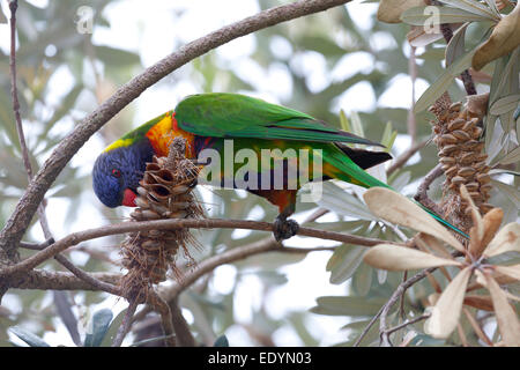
- width (the banksia cone at (158,206)): 46mm
- the rainbow lorikeet tip-to-tip length: 295mm
- object length the banksia cone at (158,206): 116mm
- the banksia cone at (158,206) camera range: 567mm
